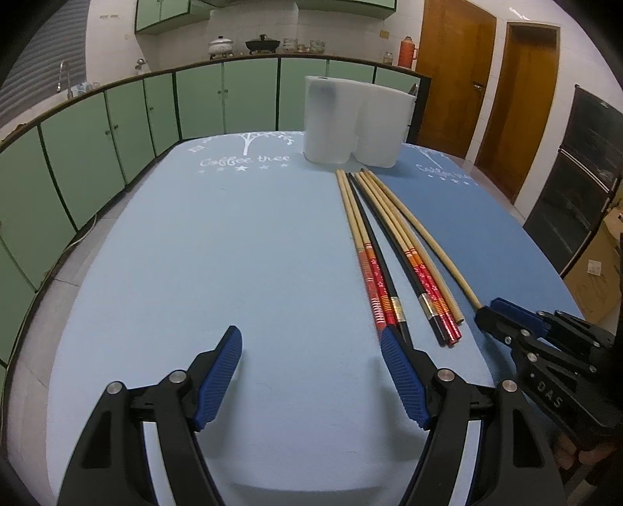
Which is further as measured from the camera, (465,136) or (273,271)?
(465,136)

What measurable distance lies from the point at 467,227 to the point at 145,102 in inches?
78.10

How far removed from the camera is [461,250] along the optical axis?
0.683 ft

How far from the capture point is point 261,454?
8.9 cm

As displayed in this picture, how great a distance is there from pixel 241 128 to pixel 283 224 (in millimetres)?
1973

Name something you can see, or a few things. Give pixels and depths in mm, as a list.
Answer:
- worktop (218, 249): 184 mm

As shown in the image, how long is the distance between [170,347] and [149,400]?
0.074 m

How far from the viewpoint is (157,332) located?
0.421 ft

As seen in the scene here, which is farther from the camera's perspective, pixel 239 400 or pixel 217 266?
pixel 217 266

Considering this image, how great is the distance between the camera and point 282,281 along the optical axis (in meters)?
0.167

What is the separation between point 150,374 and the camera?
108 millimetres

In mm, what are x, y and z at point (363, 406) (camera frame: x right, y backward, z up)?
(29, -111, -77)

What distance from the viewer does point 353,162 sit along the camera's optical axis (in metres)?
0.325

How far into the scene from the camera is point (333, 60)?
127.8cm

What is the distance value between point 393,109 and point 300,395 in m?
0.332

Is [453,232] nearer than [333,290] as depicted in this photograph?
No

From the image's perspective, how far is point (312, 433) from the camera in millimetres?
100

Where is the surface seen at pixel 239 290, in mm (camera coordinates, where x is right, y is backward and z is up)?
(-49, -158, -18)
